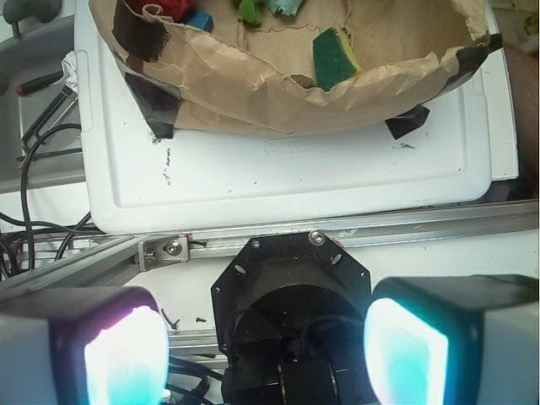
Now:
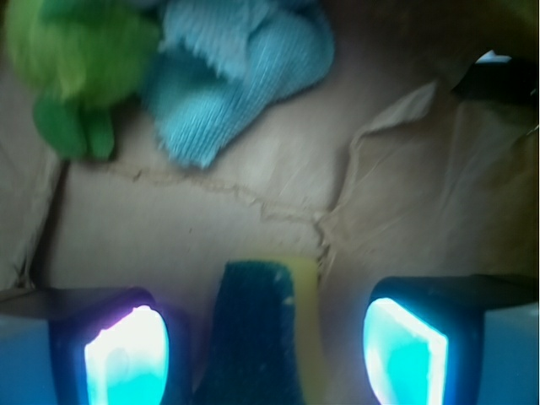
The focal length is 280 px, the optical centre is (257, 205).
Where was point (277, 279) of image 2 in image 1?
[329, 32]
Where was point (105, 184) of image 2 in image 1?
[260, 36]
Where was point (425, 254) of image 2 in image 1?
[395, 29]
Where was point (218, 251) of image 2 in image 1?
[307, 50]
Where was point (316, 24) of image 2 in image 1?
out of view
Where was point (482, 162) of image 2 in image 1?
out of view
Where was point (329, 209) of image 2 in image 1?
[347, 22]
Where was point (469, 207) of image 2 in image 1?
[407, 3]
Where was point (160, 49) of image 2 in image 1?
out of view
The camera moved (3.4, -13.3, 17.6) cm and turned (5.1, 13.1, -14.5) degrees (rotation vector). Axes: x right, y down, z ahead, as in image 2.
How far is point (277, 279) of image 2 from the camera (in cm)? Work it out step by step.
Match in image 1: (329, 32)
Lens distortion: too large to triangulate
Depth by eye ≈ 7.7 cm
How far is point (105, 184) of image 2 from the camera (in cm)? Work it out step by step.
Match in image 1: (260, 36)
Lens distortion: small
Corrected for the turn = (260, 36) rotated by (-5.1, -13.1, 14.5) degrees = (235, 65)
Parallax in x = 235 − 105 = 130 px
Pixels from centre = 235 − 257 = -22 px
Depth = (focal length × move right − pixels from centre × move ahead) ÷ parallax = (280 × 3.4 − (-22) × 17.6) ÷ 130 = (952 − (-387.2)) ÷ 130 = 1339.2 ÷ 130 = 10.3 cm
